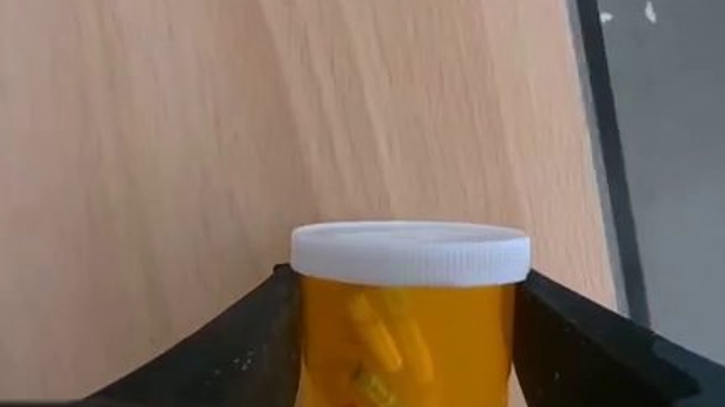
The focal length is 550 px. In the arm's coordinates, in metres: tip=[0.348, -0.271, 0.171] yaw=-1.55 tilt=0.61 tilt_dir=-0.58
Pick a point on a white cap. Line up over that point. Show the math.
White cap: pixel (394, 254)
Going straight down, the gripper lands at: (412, 284)
Error right in the image ~ -0.014 m
Error up in the image ~ 0.005 m
Image right, in the arm's axes = (cos(yaw), sin(yaw)) = (cos(-1.55), sin(-1.55)) = (0.021, -1.000)
Image up, in the arm's axes = (-sin(yaw), cos(yaw)) = (1.000, 0.021)
Move = error right * image right + error up * image up = -0.014 * (0.021, -1.000) + 0.005 * (1.000, 0.021) = (0.005, 0.014) m
Goal = tip + move = (0.348, -0.271) + (0.005, 0.014) = (0.353, -0.257) m
Distance to move = sqrt(0.005**2 + 0.014**2) = 0.015 m
Lined up before moving (within 0.02 m)? 0.015 < 0.02, so yes
